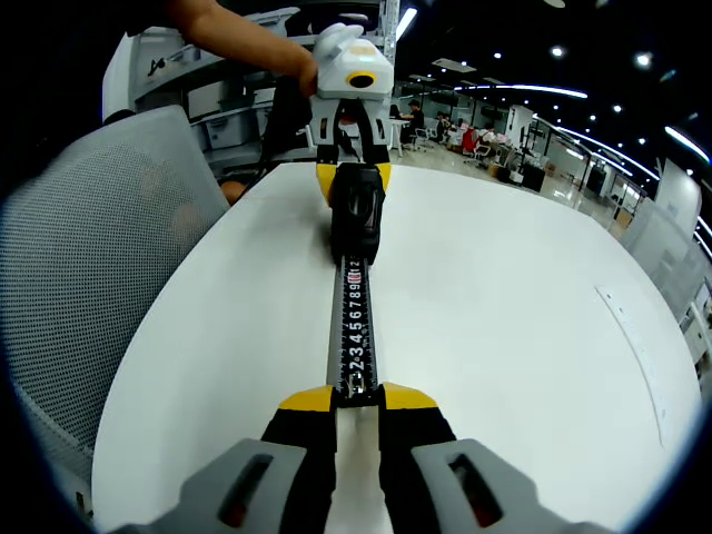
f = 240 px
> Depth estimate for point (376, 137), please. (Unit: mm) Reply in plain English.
Relative to the camera, point (376, 137) sits at a depth of 230 mm.
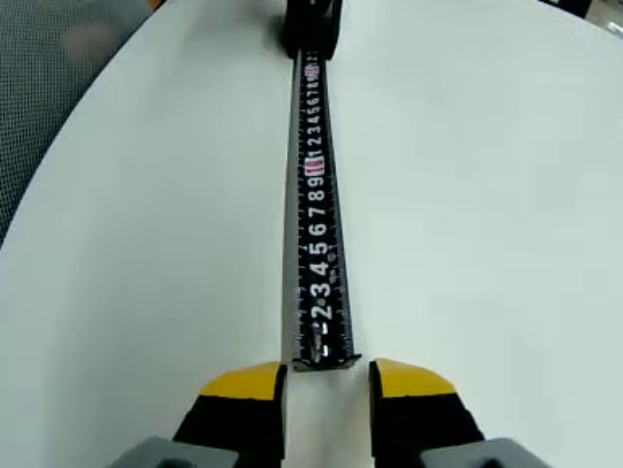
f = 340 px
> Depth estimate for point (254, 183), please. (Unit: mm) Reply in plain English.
Relative to the camera, point (254, 183) sits at a depth of 187 mm.
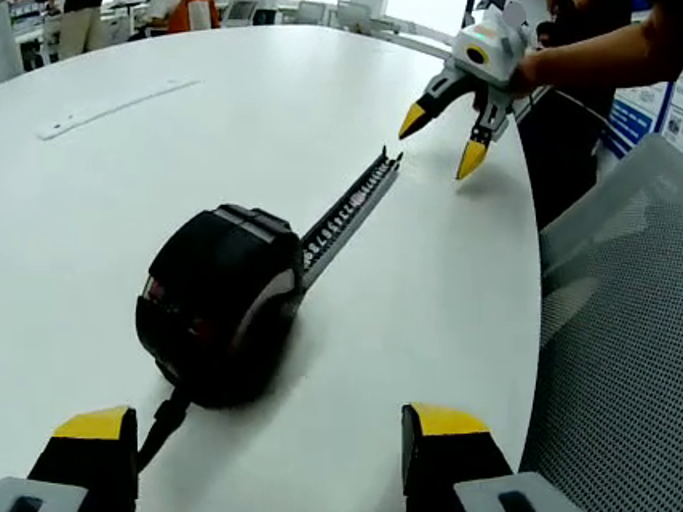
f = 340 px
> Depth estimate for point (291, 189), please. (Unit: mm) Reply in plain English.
Relative to the camera, point (291, 189) sits at a depth of 304 mm.
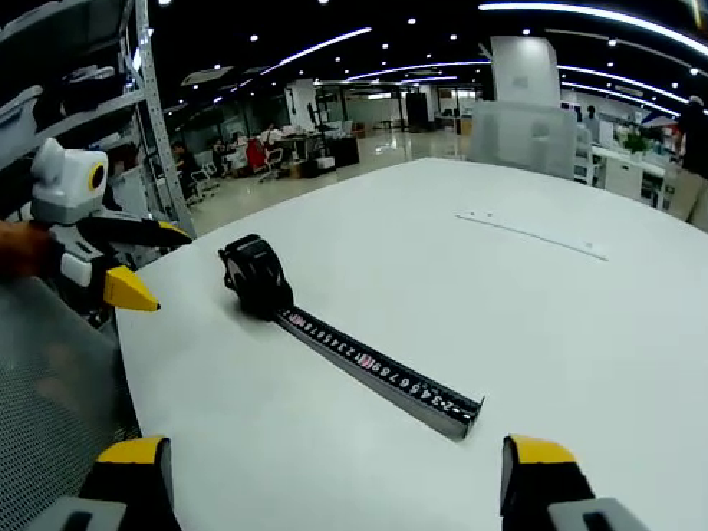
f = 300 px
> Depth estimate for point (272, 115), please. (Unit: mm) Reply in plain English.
Relative to the camera, point (272, 115) sits at a depth of 5642 mm.
